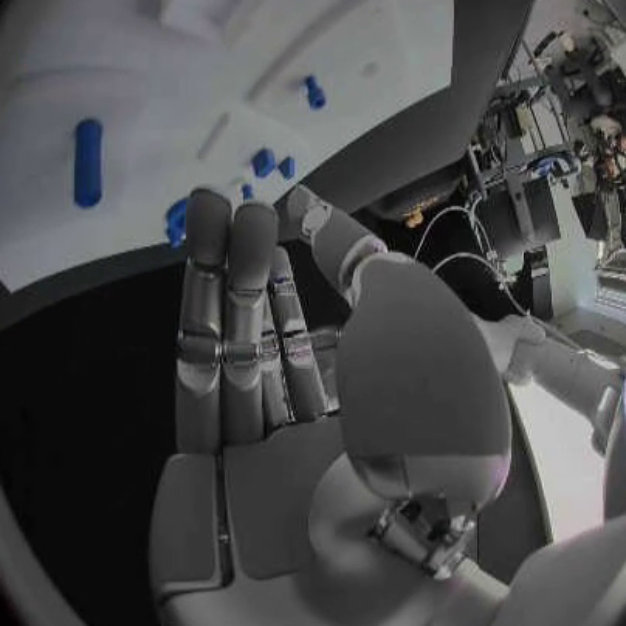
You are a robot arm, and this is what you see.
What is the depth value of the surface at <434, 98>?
17.4cm.
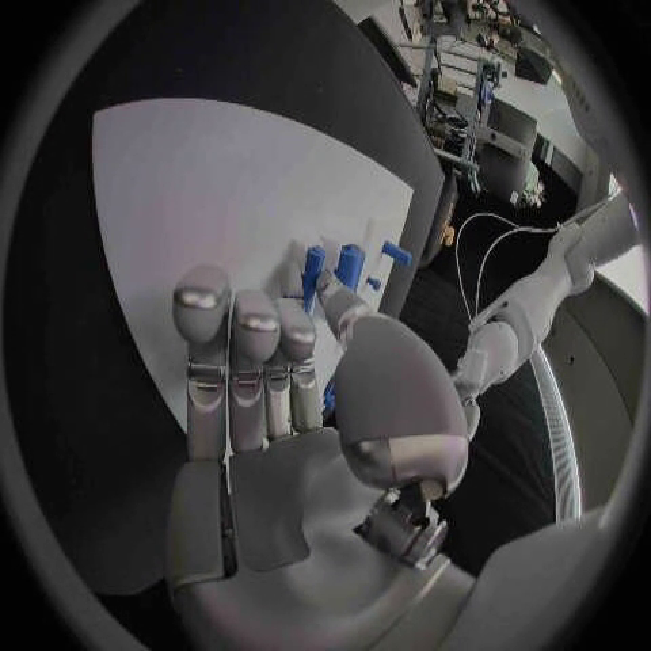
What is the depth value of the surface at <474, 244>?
211.5cm.
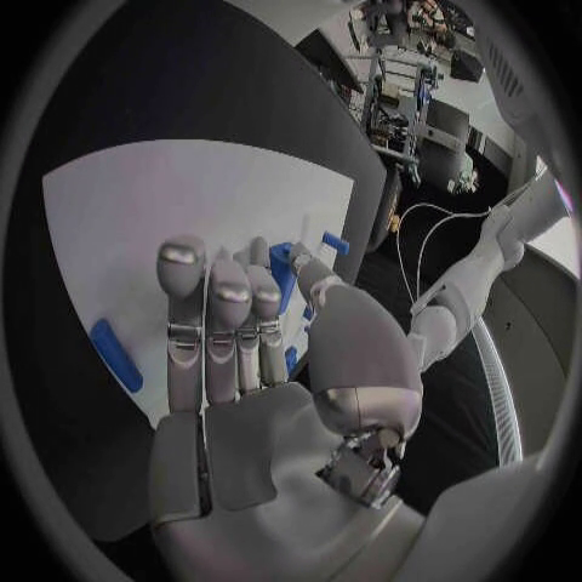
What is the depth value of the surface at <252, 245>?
14.7cm.
